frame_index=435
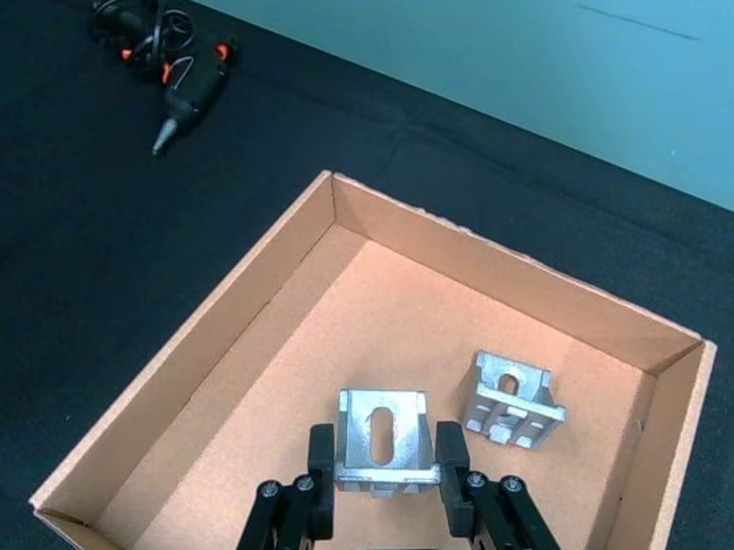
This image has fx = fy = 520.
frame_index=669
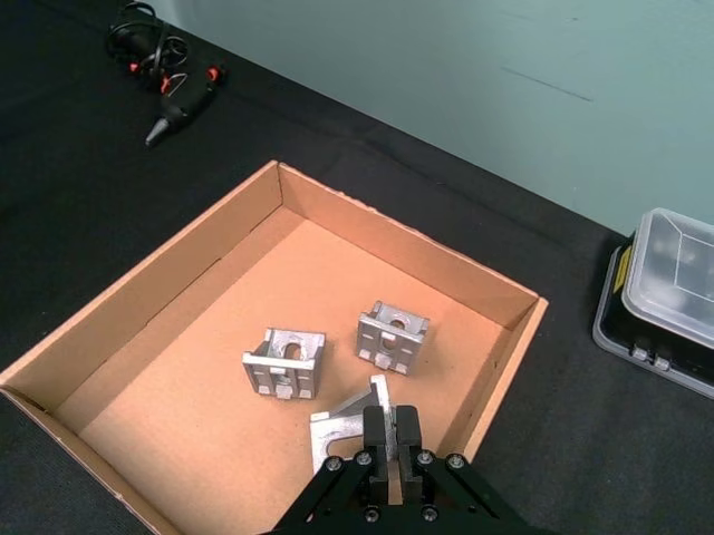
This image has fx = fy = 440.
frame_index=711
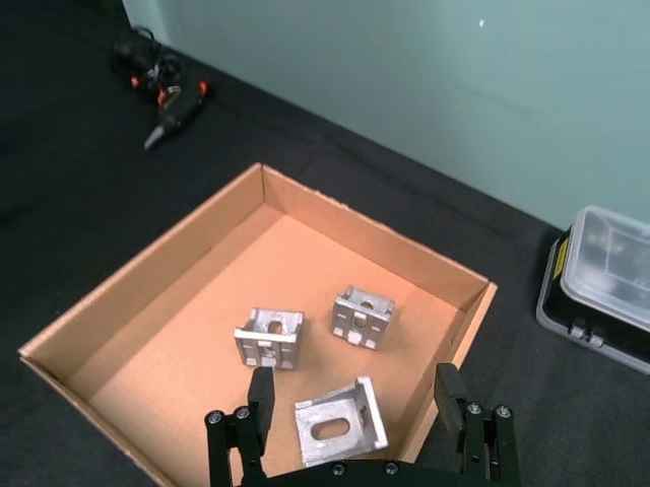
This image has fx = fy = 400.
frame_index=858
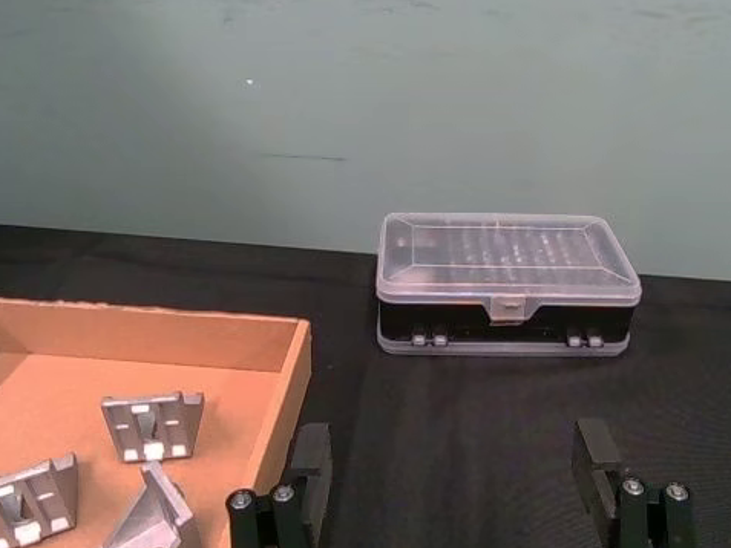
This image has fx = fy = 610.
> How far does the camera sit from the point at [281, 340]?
Depth: 35.0 centimetres.
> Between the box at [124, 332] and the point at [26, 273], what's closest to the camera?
The box at [124, 332].
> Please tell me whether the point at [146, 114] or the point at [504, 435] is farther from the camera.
I think the point at [146, 114].
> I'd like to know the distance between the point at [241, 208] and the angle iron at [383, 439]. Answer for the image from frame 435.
Just about 16.5 centimetres.
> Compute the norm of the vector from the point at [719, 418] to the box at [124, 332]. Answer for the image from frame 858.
approx 34.0 centimetres
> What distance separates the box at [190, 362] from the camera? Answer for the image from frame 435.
Somewhere near 23.6 centimetres.
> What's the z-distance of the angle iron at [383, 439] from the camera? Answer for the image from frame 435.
23.9 centimetres or so.
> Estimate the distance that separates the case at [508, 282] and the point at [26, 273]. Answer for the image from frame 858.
approx 34.0 centimetres
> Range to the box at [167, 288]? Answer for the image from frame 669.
Around 26.9 centimetres.
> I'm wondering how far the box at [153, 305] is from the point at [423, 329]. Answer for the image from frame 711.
18.9 centimetres
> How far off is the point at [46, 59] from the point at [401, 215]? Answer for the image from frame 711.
Somewhere around 46.1 centimetres.
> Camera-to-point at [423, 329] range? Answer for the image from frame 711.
Somewhere near 28.1 centimetres.
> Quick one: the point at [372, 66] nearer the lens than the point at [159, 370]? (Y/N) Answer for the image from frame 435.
N
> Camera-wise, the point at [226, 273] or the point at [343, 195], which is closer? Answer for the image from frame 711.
It looks like the point at [226, 273] is nearer.
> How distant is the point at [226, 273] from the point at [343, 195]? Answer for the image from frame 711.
~13.0 centimetres
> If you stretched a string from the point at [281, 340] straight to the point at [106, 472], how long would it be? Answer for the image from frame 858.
I'd say 10.7 centimetres.
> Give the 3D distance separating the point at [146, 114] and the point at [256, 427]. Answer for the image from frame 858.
~52.6 centimetres
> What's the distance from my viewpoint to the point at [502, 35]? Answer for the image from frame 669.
It's roughly 55.3 centimetres from the lens.
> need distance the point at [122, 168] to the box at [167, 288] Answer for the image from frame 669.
approx 14.3 centimetres
